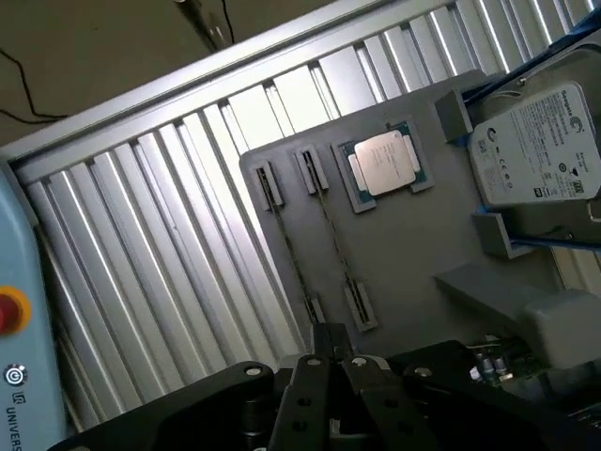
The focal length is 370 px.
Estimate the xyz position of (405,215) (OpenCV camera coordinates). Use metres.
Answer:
(0.084, -0.011, 0.294)

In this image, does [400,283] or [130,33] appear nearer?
[400,283]

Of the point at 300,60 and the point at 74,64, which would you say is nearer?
the point at 300,60

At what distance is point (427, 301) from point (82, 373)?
0.298 m

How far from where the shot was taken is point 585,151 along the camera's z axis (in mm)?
179

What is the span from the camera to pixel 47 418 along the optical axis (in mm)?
280

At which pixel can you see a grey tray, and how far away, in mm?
[414,253], 296 mm

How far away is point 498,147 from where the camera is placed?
0.804ft

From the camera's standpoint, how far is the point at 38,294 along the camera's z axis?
274 millimetres

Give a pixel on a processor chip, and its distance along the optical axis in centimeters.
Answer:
[385,161], 27.8 centimeters

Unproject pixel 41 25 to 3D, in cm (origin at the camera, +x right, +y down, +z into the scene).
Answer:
(-82.1, -64.9, 116.4)

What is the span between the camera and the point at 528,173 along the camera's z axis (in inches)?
8.81

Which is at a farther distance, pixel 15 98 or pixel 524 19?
pixel 15 98

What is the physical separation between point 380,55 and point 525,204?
0.522ft

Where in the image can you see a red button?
(11, 311)

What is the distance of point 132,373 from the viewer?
12.37 inches

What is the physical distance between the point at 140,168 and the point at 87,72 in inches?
43.49

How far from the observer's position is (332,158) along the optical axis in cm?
29.2

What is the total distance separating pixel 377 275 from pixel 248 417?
0.696ft

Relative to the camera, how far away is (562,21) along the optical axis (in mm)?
294
